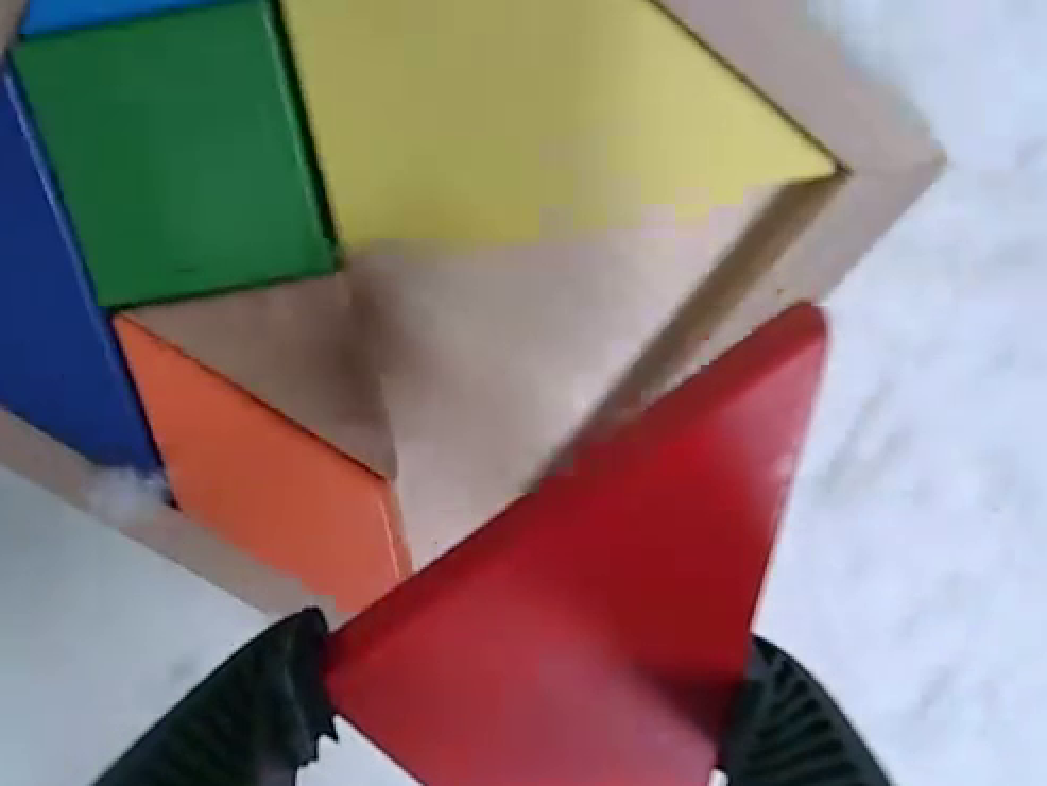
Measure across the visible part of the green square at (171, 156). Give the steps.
Real span ≈ 3.5 cm
Endpoints: (60, 183), (300, 126)
Span in the image = √((300 − 60)² + (183 − 126)²) = 247 px
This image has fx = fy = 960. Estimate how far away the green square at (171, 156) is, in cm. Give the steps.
Distance = focal length × real span ÷ span in the image = 960 × 3.5 ÷ 247 = 13.6 cm
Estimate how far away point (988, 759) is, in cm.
19.4
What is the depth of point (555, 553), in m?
0.105
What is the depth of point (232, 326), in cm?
14.7
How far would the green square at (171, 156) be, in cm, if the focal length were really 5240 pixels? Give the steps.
Distance = focal length × real span ÷ span in the image = 5240 × 3.5 ÷ 247 = 74.3 cm
